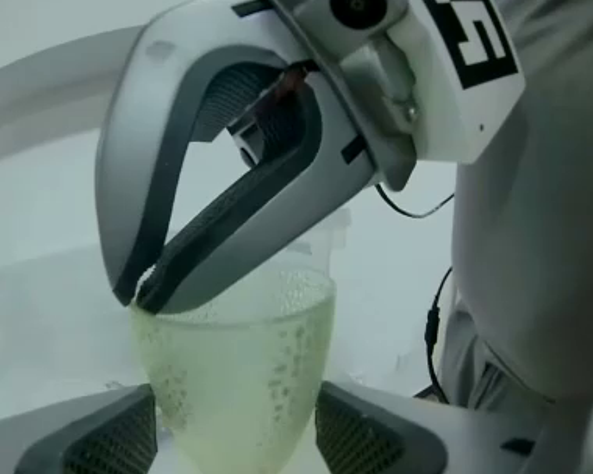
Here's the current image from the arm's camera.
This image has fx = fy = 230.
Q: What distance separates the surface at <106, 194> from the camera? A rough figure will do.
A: about 6 centimeters
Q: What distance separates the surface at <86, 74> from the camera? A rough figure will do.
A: about 35 centimeters
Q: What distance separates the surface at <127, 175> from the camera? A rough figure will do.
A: about 7 centimeters
